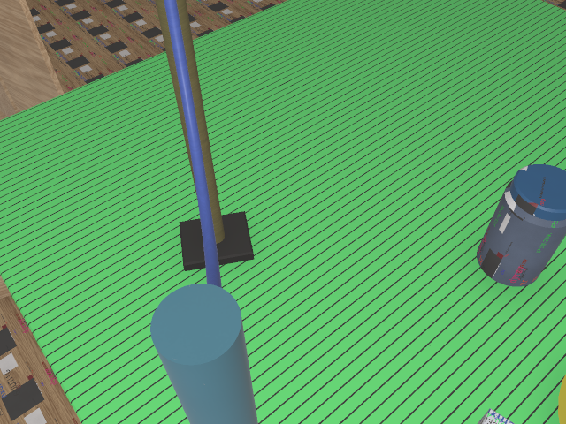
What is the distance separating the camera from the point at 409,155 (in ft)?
2.26

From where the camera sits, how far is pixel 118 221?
2.038 feet

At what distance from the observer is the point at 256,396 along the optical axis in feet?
1.57

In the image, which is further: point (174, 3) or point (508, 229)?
point (508, 229)

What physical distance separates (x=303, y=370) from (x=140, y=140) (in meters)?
0.40

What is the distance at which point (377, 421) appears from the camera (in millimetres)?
462

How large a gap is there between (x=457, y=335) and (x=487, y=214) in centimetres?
17.6

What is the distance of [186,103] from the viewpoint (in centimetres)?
38.0

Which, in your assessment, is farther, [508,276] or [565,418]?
[508,276]

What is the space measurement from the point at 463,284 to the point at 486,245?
50 mm

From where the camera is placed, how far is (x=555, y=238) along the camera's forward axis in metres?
0.48

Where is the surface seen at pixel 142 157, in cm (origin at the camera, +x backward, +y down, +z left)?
(-69.4, -7.4, 19.1)

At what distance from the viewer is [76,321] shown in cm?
53.3

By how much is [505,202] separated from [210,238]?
0.999ft

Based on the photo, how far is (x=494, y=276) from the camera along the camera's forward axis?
0.55 meters

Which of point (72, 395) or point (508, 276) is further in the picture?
point (508, 276)

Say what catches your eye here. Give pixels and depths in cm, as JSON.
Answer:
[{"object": "jar", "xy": [525, 226], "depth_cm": 47.9}]

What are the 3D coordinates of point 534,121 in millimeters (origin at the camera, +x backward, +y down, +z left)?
(-731, -130, -361)
